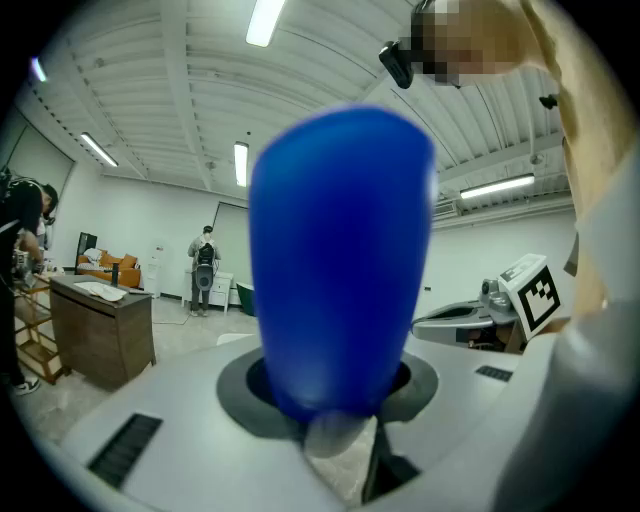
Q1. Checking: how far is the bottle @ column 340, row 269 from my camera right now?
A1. 0.04 m

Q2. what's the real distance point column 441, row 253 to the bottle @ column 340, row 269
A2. 4.10 m

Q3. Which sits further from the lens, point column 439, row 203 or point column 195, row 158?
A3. point column 439, row 203

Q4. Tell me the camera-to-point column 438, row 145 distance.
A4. 1.37 m

